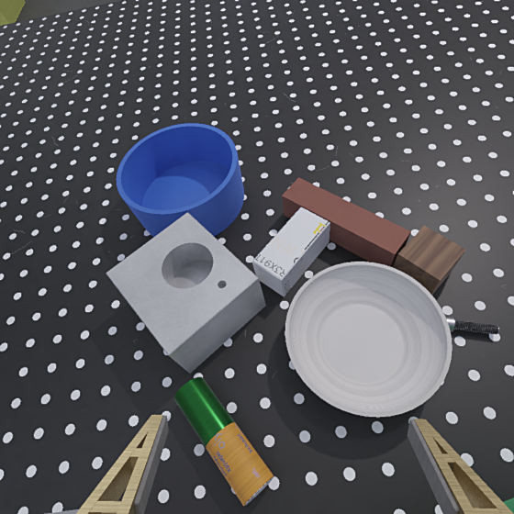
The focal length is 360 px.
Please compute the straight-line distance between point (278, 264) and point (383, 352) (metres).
0.086m.
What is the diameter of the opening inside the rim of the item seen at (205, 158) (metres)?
0.090m.
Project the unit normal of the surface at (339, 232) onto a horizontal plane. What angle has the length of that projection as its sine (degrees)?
90°.
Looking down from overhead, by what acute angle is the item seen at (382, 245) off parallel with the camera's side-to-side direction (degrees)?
39°.
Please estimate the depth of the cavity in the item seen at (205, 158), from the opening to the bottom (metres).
0.038m.
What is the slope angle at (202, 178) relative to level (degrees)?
0°.
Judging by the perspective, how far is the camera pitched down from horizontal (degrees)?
58°.
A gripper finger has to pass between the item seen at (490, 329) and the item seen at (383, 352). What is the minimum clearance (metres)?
0.014m.
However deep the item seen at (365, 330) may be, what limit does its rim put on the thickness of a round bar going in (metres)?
0.090m.
